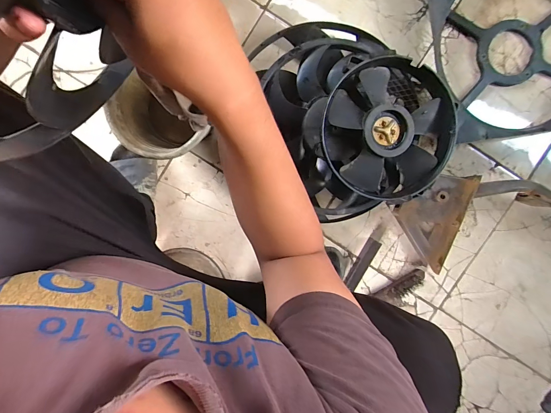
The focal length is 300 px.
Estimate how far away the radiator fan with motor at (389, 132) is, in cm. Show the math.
Edges: (390, 54), (390, 201)
Real span ≈ 34.2 cm
Span in pixels = 201 − 54 = 147 px
Depth = focal length × real span ÷ span in pixels = 300 × 34.2 ÷ 147 = 69.8 cm
